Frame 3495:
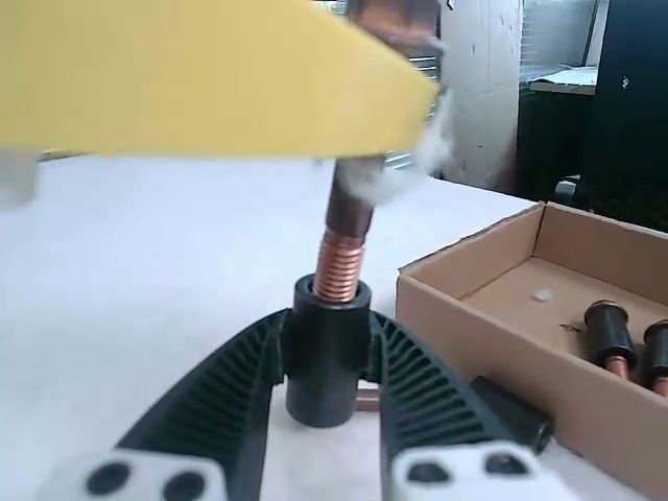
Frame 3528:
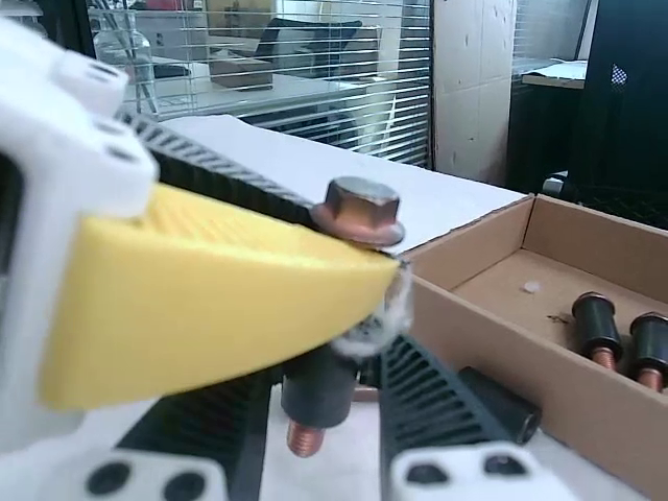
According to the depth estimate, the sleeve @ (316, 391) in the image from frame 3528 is twelve centimetres from the camera.
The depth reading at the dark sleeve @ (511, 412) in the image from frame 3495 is twenty-one centimetres.
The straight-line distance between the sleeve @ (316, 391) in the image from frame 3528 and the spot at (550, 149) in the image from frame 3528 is two hundred one centimetres.
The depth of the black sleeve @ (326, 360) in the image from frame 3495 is twelve centimetres.
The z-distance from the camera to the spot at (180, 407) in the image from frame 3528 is nine centimetres.
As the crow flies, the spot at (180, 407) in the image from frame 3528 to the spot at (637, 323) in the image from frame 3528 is twenty-five centimetres.
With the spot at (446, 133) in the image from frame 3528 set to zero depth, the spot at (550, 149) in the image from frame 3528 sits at thirty centimetres.
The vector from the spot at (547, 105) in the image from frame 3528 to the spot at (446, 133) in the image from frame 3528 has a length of fifty-six centimetres.
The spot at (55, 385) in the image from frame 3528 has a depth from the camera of six centimetres.
